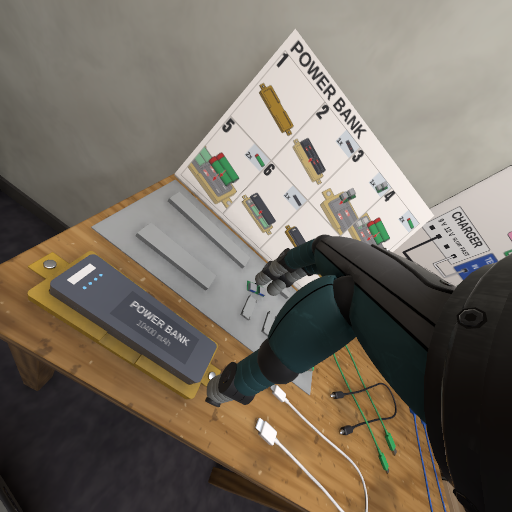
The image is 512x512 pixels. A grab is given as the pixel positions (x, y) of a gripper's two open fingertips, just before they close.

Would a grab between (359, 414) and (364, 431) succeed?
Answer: No

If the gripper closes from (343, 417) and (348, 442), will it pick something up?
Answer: Yes

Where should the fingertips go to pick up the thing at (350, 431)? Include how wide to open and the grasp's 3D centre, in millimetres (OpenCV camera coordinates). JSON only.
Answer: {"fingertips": [[348, 417], [353, 437]], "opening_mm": 27, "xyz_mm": [166, 298, 374]}

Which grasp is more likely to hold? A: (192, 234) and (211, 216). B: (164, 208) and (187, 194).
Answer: A

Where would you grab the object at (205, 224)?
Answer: [[200, 243], [220, 222]]

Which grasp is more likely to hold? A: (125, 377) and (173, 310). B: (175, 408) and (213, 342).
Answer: A

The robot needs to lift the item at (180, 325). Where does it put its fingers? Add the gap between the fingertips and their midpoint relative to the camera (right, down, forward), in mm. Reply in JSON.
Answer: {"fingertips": [[99, 361], [162, 300]], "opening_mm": 82, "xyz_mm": [-130, 76, 232]}

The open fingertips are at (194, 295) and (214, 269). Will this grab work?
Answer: No

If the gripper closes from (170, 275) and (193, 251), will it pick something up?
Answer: Yes

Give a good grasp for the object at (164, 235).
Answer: [[167, 270], [187, 248]]

